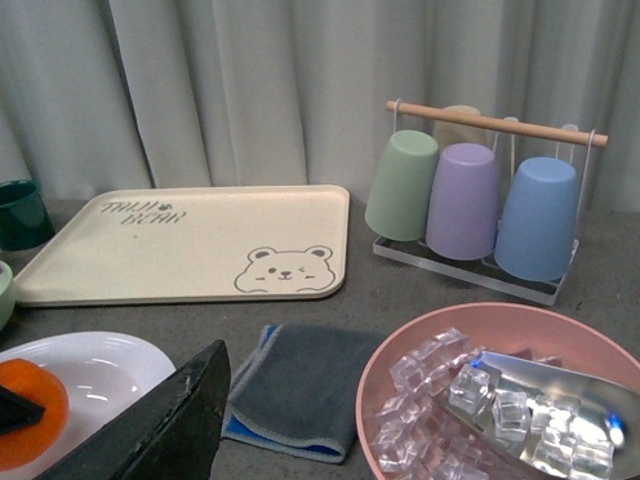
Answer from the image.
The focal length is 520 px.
> Taking error as where the robot ended minus where it should be, in image x increasing rightward: if it should be at the orange at (7, 452) but ended at the metal scoop at (617, 413), is the error positive or negative?
positive
> If we want the orange at (7, 452) and the metal scoop at (617, 413) less likely to touch, which way should the metal scoop at (617, 413) be nudged sideways in the picture, right or left?
right
